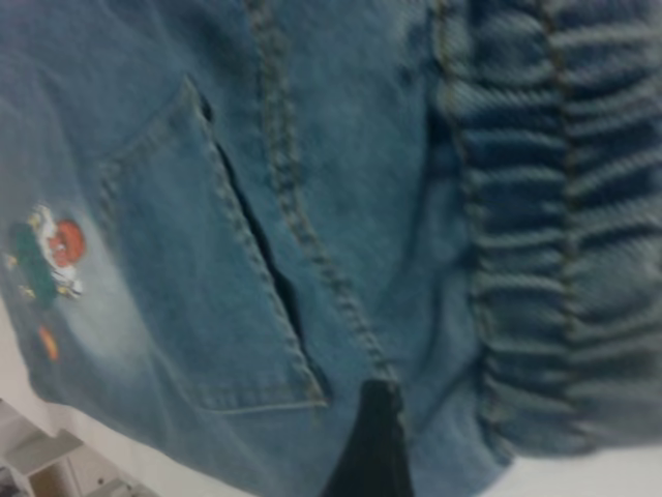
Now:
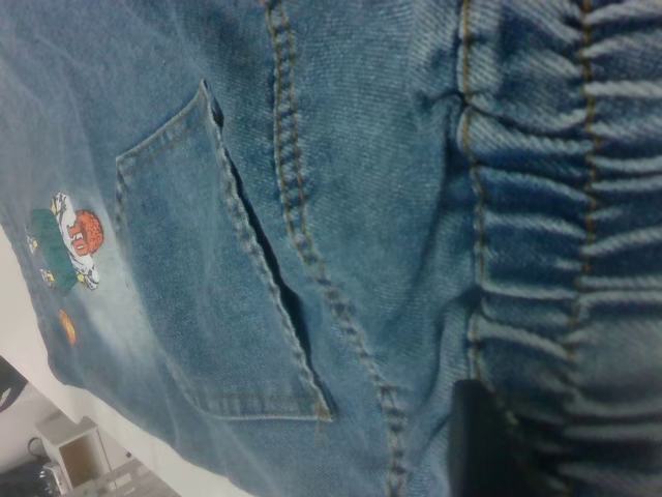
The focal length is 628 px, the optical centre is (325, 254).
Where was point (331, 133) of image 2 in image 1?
[320, 117]
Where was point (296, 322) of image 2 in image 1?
[289, 308]
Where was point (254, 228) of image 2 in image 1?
[247, 216]
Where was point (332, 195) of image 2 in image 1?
[324, 175]
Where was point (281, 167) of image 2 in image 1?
[273, 156]
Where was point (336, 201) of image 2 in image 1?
[328, 181]
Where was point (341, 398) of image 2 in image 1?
[334, 376]
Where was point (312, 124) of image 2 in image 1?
[302, 111]
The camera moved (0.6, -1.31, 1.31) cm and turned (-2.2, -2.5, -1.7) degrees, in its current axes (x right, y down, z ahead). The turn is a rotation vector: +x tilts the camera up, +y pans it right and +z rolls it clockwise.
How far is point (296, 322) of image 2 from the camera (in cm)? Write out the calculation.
Same point in image 1: (289, 308)
Lens distortion: small
Without the rotation = (289, 308) rotated by (2.2, 2.5, 1.7) degrees = (315, 283)
Disparity in y = 283 − 322 = -39 px
Pixels from centre = 283 − 254 = 29 px
Depth = (focal length × move down − pixels from centre × move ahead) / disparity = (628 × (-1.31) − 29 × 1.31) / (-39) = (-822.68 − 37.99) / (-39) = -860.67 / (-39) = 22.1 cm
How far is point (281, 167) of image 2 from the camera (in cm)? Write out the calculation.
Same point in image 1: (273, 156)
Lens distortion: small
Without the rotation = (273, 156) rotated by (2.2, 2.5, 1.7) degrees = (304, 130)
Disparity in y = 130 − 167 = -37 px
Pixels from centre = 130 − 254 = -124 px
Depth = (focal length × move down − pixels from centre × move ahead) / disparity = (628 × (-1.31) − (-124) × 1.31) / (-37) = (-822.68 − (-162.44)) / (-37) = -660.24 / (-37) = 17.8 cm
